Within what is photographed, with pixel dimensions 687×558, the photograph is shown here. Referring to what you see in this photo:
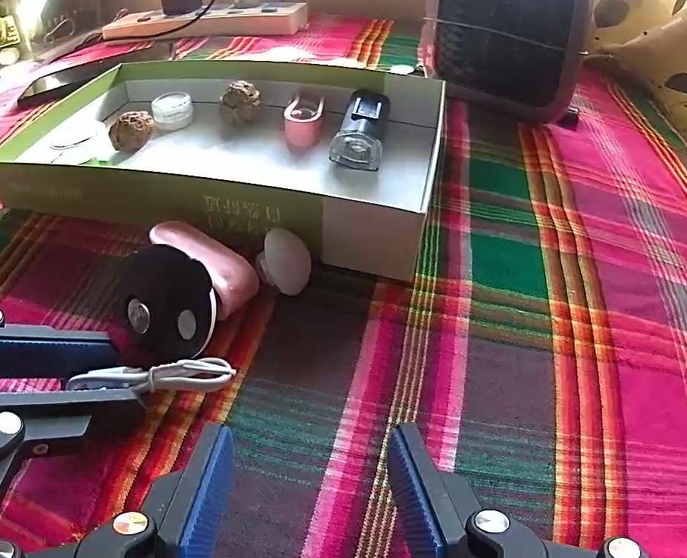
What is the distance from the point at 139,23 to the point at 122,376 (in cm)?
50.7

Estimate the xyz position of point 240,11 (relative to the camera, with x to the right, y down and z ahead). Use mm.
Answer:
(-112, -312, 456)

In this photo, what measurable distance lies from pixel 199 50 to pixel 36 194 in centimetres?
28.6

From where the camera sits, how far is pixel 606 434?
0.14 metres

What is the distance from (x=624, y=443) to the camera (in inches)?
5.47

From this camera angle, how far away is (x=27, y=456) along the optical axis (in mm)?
96

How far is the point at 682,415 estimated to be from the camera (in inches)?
5.78

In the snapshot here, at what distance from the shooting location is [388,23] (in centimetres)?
51.7

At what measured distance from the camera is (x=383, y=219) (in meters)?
0.17

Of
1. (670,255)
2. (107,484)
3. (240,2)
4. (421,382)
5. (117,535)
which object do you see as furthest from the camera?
(240,2)

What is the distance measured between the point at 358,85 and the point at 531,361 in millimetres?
201

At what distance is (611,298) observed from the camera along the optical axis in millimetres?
190

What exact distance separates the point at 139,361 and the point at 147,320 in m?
0.02

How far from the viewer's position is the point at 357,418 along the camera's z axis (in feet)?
0.48

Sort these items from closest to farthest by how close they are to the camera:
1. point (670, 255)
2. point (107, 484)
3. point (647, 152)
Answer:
1. point (107, 484)
2. point (670, 255)
3. point (647, 152)

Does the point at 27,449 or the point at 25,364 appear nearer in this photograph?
the point at 27,449

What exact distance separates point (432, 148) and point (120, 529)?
252 mm

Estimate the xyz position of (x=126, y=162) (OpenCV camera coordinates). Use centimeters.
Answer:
(-13.1, -7.4, 25.2)

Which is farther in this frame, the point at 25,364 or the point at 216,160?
the point at 216,160

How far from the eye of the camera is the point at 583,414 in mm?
148

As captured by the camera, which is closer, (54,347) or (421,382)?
(54,347)

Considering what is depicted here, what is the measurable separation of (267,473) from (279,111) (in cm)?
23.9

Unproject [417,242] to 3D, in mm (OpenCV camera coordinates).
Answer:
(28, -14, 173)
